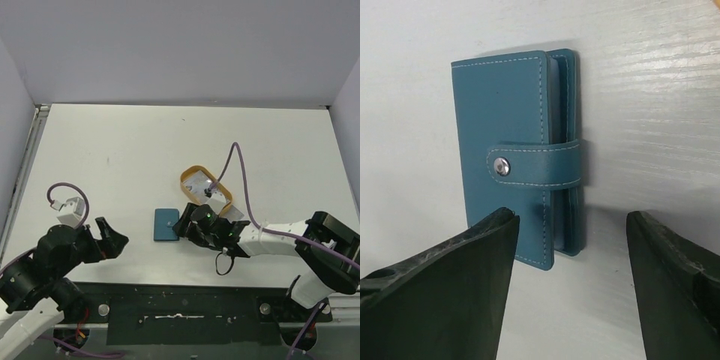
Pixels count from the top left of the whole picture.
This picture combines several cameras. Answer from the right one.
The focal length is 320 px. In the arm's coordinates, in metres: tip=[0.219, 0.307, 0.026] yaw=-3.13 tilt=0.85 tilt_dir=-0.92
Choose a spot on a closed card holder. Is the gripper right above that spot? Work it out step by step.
Closed card holder: pixel (502, 106)
Going straight down, the gripper lands at: (593, 207)
Offset right in the image: about -0.039 m
Offset up in the image: about 0.049 m
Image right, in the arm's axes = (cos(yaw), sin(yaw)) = (cos(-3.13), sin(-3.13)) = (-1.000, -0.012)
Image up, in the arm's axes = (-sin(yaw), cos(yaw)) = (0.012, -1.000)
Move = offset right * image right + offset up * image up = -0.039 * (-1.000, -0.012) + 0.049 * (0.012, -1.000) = (0.040, -0.049) m
Target = tip + move = (0.219, 0.307) + (0.040, -0.049) = (0.259, 0.258) m
Length of the move = sqrt(0.040^2 + (-0.049)^2) = 0.063 m
Lined up (within 0.02 m)? 0.063 >= 0.02, so no
